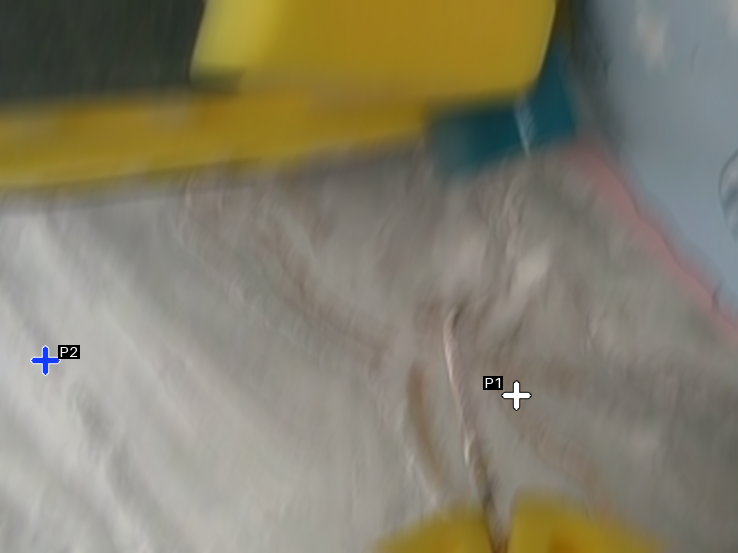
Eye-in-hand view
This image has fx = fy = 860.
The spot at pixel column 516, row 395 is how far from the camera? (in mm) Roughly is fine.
roughly 146 mm
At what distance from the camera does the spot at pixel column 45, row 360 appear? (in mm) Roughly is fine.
roughly 185 mm
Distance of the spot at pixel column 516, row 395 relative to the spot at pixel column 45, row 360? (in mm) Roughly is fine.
roughly 98 mm
